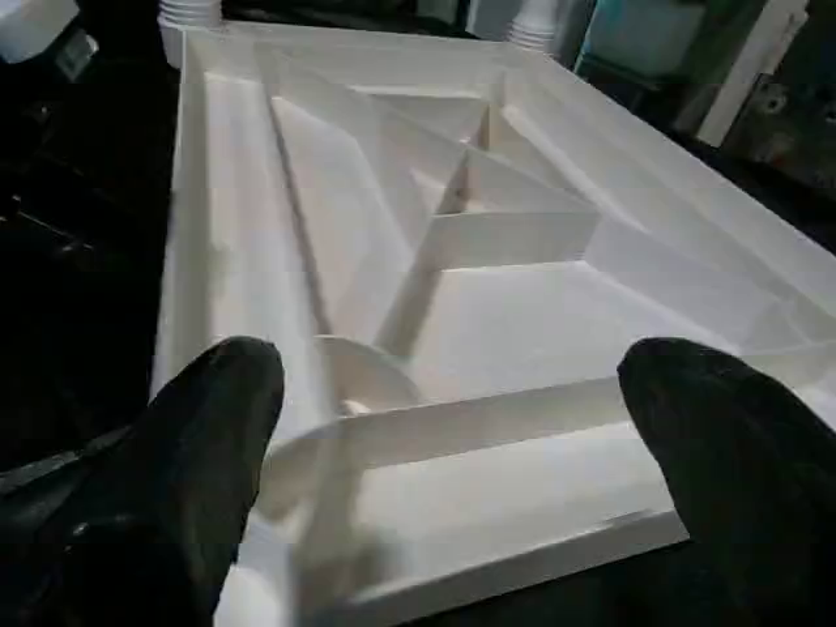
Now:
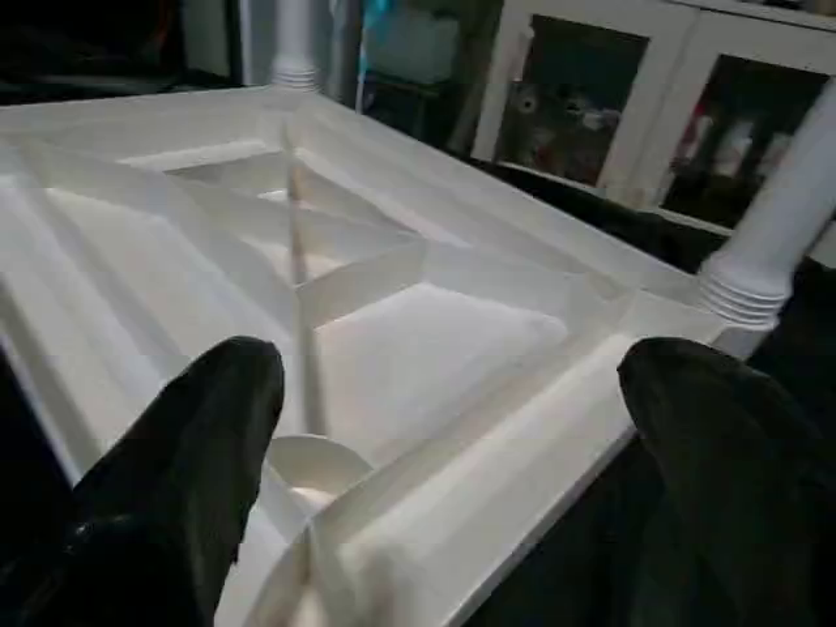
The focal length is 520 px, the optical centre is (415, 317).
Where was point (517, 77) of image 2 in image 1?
[770, 69]
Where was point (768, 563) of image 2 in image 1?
on the gripper
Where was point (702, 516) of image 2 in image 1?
on the gripper
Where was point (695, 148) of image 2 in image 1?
out of view
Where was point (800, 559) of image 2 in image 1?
on the gripper
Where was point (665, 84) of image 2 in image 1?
out of view
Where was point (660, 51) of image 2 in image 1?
out of view
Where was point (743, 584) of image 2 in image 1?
on the gripper
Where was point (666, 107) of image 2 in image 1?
out of view
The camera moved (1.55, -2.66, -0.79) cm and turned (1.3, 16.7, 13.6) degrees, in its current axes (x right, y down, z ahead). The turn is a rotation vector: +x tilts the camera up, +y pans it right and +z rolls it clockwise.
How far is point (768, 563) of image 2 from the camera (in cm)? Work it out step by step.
Same point in image 1: it moves with the camera, so can't triangulate
Estimated depth: about 7.0 cm
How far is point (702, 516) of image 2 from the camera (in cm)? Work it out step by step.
Same point in image 1: it moves with the camera, so can't triangulate
Estimated depth: about 8.3 cm
